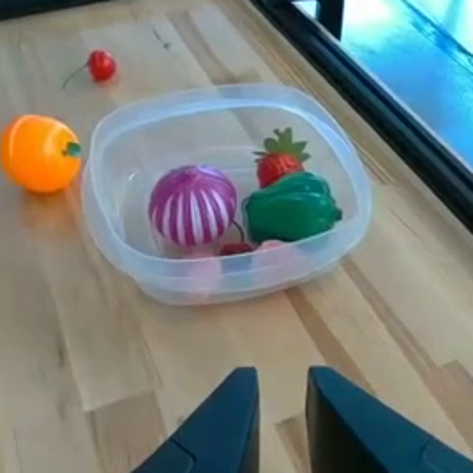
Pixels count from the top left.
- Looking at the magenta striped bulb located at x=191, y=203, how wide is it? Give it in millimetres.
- 53 mm
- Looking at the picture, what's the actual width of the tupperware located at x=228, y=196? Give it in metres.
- 0.177 m
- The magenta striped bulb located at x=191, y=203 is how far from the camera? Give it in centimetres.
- 34.9 cm
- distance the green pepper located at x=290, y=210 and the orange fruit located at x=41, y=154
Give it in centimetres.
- 17.4 cm
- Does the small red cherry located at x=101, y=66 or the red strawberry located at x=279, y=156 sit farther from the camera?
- the small red cherry
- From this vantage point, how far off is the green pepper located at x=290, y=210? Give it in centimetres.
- 34.8 cm
